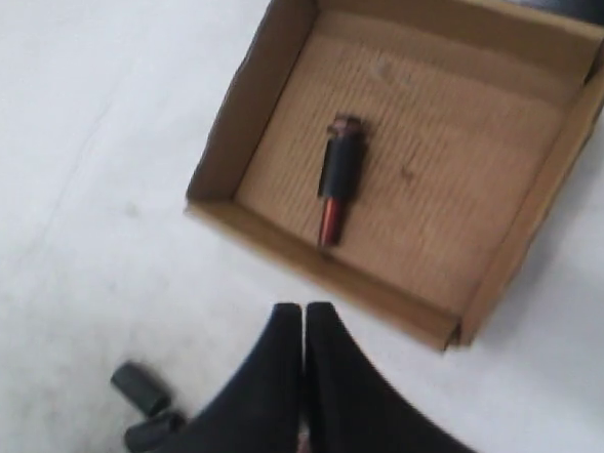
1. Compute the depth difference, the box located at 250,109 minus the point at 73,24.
Approximately -3.3 inches
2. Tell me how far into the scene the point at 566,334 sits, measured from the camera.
Approximately 9.4 inches
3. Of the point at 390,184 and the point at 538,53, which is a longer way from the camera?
The point at 390,184
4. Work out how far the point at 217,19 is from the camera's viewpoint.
Approximately 12.7 inches
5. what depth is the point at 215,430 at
Approximately 2.7 inches
